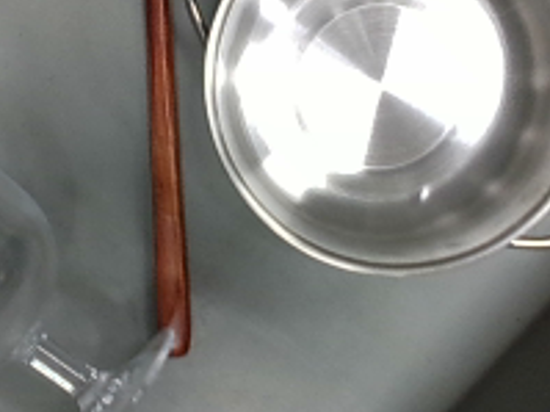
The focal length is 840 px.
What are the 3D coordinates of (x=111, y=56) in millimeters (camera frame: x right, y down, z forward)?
(-61, -56, 317)

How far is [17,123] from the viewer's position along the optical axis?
320 mm

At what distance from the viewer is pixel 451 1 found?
308 millimetres

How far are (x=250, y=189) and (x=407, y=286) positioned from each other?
3.57 inches

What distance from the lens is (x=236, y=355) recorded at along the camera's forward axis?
0.330m

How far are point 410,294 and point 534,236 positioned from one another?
0.167 feet

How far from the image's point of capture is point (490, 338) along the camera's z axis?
1.074 ft

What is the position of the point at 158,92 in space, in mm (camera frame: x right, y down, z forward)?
(-43, -42, 311)

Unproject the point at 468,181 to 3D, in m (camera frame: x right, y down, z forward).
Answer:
(0.071, -0.009, 0.317)

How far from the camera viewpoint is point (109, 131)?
1.051 feet

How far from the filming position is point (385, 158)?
32.0 cm

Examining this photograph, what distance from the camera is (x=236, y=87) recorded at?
0.969ft

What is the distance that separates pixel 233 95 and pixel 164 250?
0.067 metres

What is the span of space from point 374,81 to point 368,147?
0.081ft

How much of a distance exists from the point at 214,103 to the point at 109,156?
73 mm

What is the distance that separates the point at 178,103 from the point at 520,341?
15.8cm

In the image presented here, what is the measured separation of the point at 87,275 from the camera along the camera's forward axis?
1.073 ft

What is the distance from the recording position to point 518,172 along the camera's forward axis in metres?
0.297
